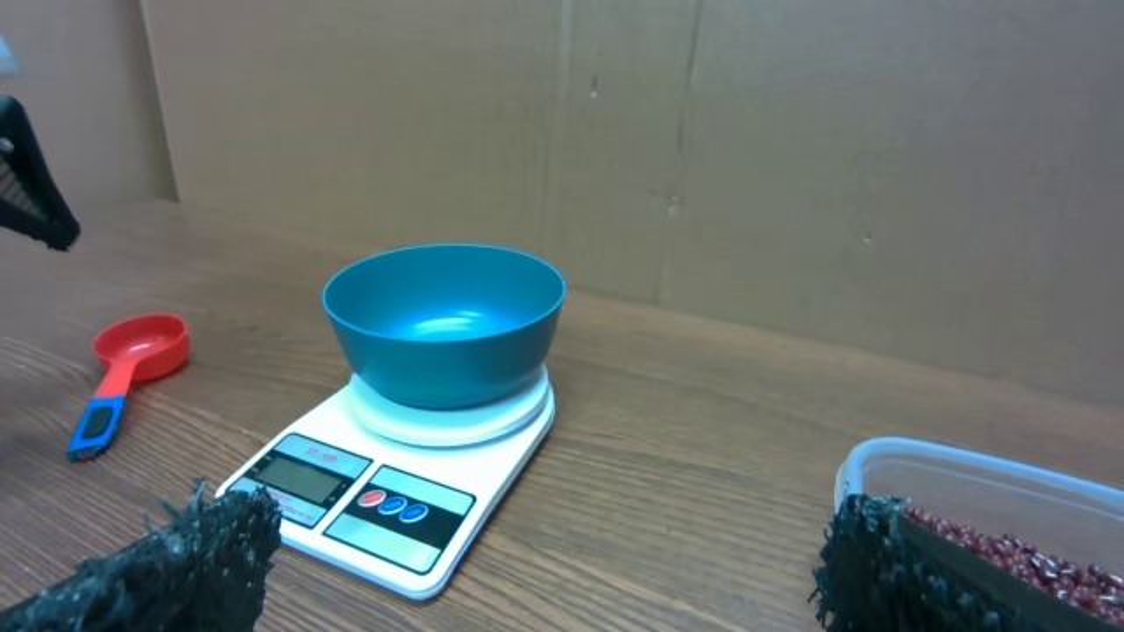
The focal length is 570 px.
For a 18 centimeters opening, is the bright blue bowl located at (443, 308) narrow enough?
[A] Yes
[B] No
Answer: [A]
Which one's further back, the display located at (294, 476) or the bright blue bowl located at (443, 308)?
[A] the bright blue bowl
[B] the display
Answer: [A]
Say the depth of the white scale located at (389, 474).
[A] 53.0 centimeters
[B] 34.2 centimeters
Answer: [B]
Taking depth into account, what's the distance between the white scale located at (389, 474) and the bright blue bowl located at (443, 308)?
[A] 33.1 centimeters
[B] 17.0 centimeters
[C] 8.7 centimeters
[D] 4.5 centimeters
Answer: [B]
